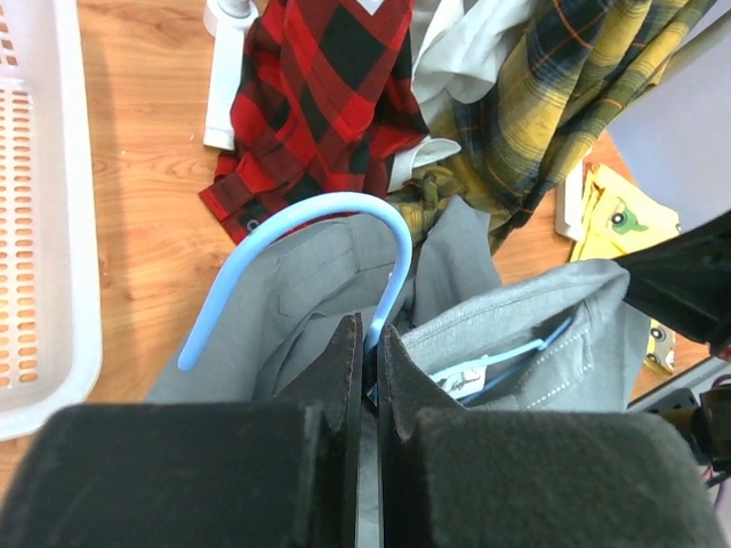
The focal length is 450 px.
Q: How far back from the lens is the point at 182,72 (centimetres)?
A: 46.0
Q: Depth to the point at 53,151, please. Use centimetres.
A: 31.5
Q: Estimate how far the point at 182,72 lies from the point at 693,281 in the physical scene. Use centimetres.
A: 48.7
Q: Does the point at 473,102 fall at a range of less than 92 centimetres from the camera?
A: Yes.
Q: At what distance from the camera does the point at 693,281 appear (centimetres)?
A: 26.2
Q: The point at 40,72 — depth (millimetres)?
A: 354
